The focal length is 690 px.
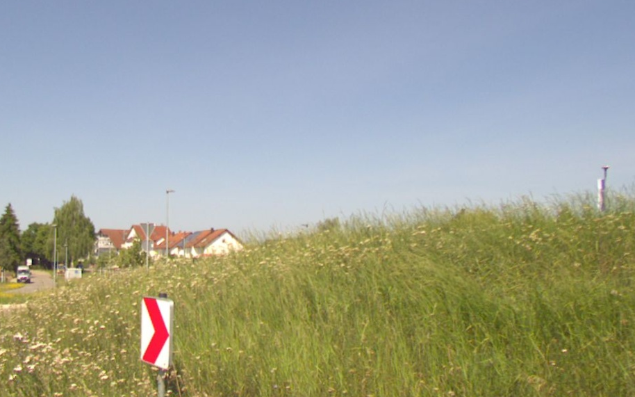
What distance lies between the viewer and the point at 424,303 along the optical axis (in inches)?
227

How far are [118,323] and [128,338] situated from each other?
1.09 metres

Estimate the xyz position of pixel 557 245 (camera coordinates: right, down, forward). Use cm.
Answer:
(268, 55, 872)

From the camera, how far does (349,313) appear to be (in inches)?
234

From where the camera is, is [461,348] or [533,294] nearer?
[461,348]

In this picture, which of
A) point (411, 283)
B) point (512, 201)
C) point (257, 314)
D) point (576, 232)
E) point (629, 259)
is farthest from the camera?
point (512, 201)

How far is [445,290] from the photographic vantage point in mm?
6174

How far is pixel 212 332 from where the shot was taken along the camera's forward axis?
655cm

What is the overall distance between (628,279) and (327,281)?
2.55 m

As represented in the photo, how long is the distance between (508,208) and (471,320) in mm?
5569

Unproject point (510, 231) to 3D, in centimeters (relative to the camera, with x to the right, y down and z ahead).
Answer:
(218, 38, 872)

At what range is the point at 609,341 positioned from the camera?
519 centimetres

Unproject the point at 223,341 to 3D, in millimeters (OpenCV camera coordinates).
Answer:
(-797, 1181, 5840)

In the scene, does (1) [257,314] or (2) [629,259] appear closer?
(1) [257,314]

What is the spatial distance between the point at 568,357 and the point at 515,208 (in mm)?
4919

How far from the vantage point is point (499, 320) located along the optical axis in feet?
17.7

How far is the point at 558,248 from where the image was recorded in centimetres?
732

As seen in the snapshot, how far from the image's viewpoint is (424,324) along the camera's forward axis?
540 cm

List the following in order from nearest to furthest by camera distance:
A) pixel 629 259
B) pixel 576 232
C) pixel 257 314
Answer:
1. pixel 257 314
2. pixel 629 259
3. pixel 576 232

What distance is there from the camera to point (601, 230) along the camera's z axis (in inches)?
333

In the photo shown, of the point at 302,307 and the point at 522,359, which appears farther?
the point at 302,307

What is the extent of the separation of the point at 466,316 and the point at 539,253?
115 inches

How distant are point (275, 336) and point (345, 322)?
1.93 feet
